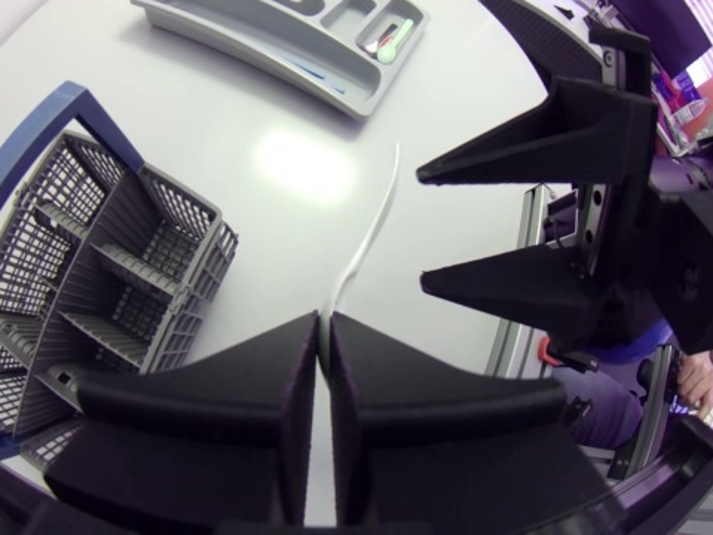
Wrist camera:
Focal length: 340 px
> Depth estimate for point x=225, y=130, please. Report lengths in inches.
approximately 12.5 in
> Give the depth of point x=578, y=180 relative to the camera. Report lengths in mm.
approximately 92 mm
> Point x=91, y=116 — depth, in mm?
approximately 105 mm
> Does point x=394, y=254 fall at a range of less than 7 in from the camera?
nope
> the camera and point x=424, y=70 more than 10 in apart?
yep
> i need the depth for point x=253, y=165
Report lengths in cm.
approximately 32.0 cm
